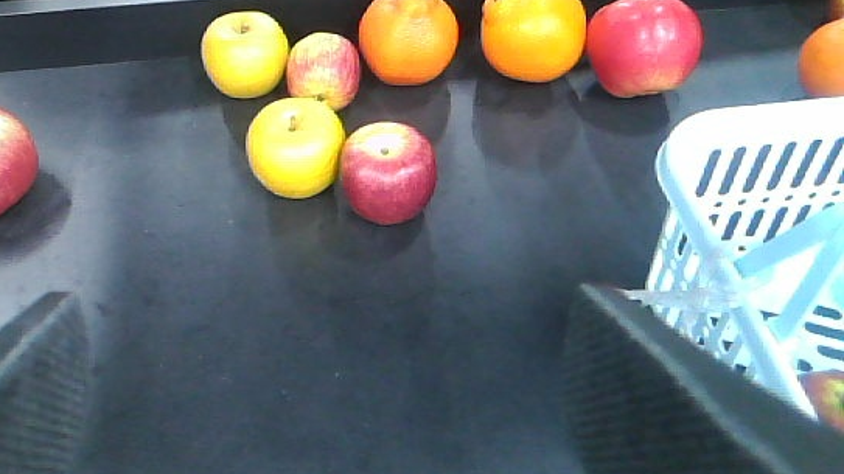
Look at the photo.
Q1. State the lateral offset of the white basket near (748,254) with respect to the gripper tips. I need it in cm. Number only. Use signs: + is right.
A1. 21.3

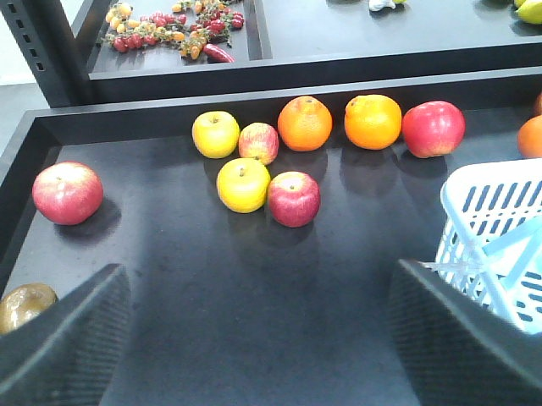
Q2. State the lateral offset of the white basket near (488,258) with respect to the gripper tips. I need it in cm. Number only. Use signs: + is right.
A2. 21.0

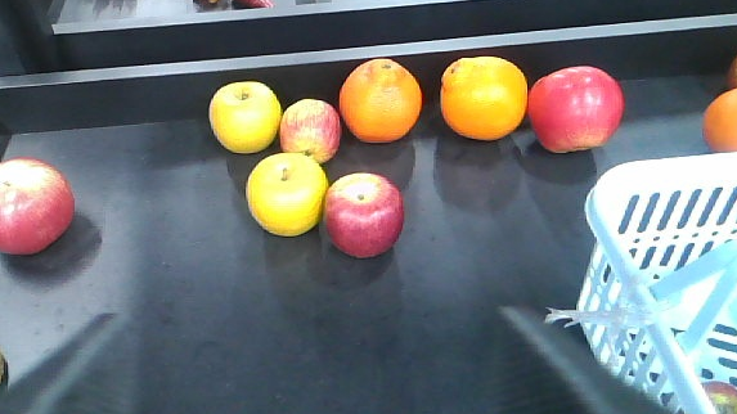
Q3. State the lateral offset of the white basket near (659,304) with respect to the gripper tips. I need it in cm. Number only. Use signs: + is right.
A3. 21.0

